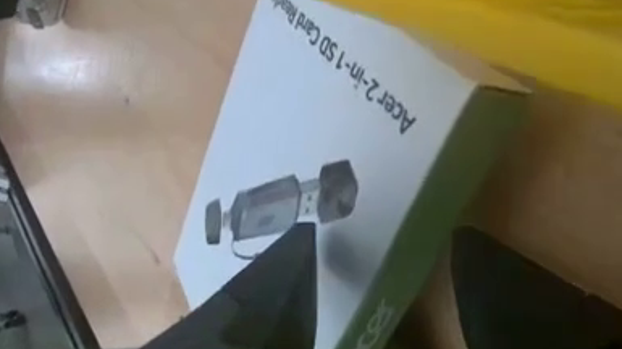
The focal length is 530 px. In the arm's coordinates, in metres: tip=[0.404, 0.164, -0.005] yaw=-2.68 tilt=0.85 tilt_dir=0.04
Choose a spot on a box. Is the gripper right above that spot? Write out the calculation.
Box: at (364, 130)
Going straight down, the gripper lands at: (405, 249)
Offset right in the image ≈ 0.000 m
Offset up in the image ≈ 0.025 m
Image right, in the arm's axes = (cos(yaw), sin(yaw)) = (cos(-2.68), sin(-2.68)) = (-0.895, -0.445)
Image up, in the arm's axes = (-sin(yaw), cos(yaw)) = (0.445, -0.895)
Move = offset right × image right + offset up × image up = 0.000 × (-0.895, -0.445) + 0.025 × (0.445, -0.895) = (0.011, -0.022) m
Target = tip + move = (0.404, 0.164) + (0.011, -0.022) = (0.415, 0.142) m
Distance to move = √(0.011² + (-0.022)²) = 0.025 m
Lined up (within 0.02 m)? 0.025 ≥ 0.02, so no
